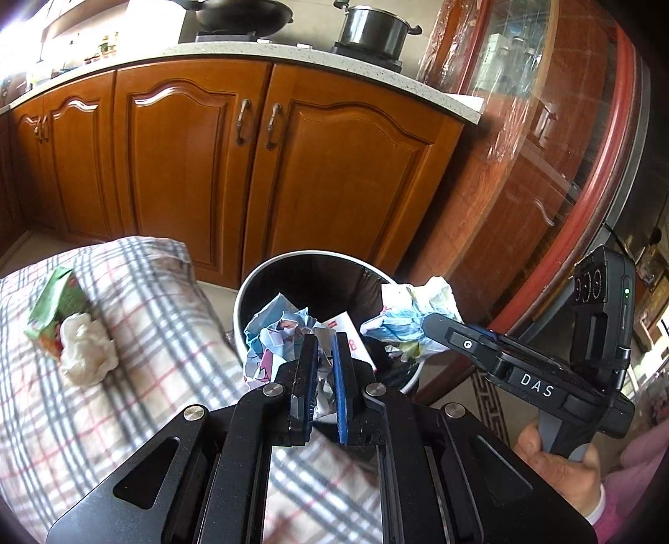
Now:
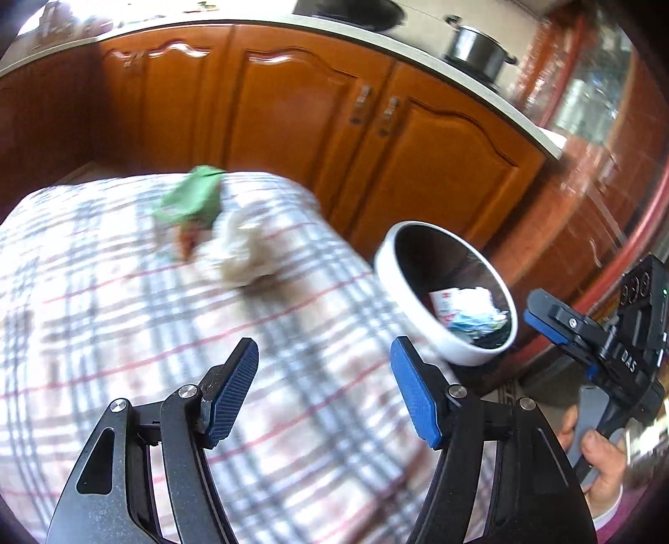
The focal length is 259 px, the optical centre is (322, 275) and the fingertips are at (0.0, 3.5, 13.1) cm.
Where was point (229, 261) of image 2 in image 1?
[71, 371]
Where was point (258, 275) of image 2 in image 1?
[105, 371]
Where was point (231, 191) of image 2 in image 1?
[94, 276]
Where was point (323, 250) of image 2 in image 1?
[165, 327]
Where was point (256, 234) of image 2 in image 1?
[88, 336]
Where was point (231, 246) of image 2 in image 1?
[72, 355]
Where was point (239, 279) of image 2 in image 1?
[88, 381]
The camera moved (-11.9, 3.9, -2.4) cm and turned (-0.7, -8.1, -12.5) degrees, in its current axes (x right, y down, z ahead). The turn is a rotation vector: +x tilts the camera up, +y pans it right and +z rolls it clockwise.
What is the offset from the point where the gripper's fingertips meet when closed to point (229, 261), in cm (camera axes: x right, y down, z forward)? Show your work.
Match in image 1: (71, 371)
Lens distortion: too large to triangulate
Depth ≈ 17.0 cm
Right of the camera ≈ -6.4 cm
Down from the camera ≈ -0.9 cm
Offset = (right, down, depth) - fingertips = (-6.4, -0.9, 17.0) - (0.0, 3.5, 13.1) = (-6.4, -4.4, 3.9) cm
Is that point where the fingertips would close? no
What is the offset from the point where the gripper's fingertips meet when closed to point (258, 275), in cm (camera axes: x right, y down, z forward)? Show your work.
Match in image 1: (105, 371)
Lens distortion: too large to triangulate
Depth ≈ 19.4 cm
Right of the camera = (x - centre x) × depth / focal length = (258 - 322) × 19.4 / 259 = -4.8 cm
Down from the camera = (y - centre y) × depth / focal length = (275 - 275) × 19.4 / 259 = 0.0 cm
Offset = (right, down, depth) - fingertips = (-4.8, 0.0, 19.4) - (0.0, 3.5, 13.1) = (-4.8, -3.5, 6.3) cm
Is that point where the fingertips would close? no
